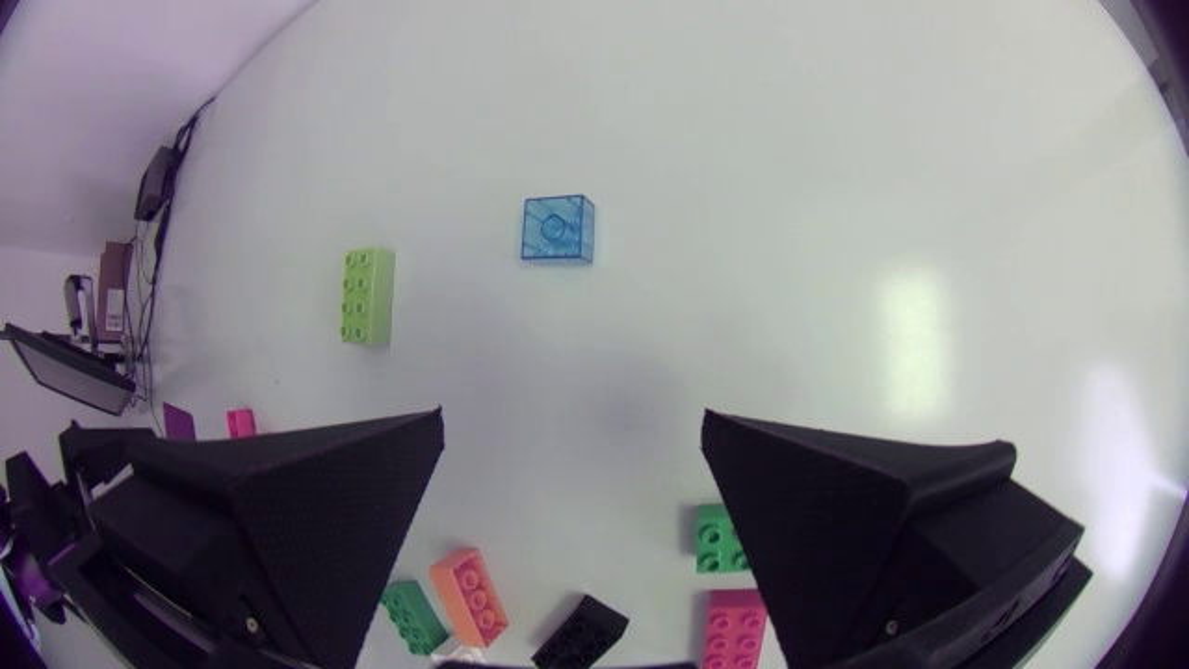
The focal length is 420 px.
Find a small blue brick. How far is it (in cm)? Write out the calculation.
Pixel: (556, 227)
Opposite edges: (521, 229), (591, 229)
Size in the image = 591 − 521 = 70 px
Actual size ≈ 3.5 cm
Distance = focal length × actual size / size in the image = 420 × 3.5 / 70 = 21.0 cm
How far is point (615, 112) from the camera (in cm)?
21.5
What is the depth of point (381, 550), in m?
0.074
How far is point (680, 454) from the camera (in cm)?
19.6
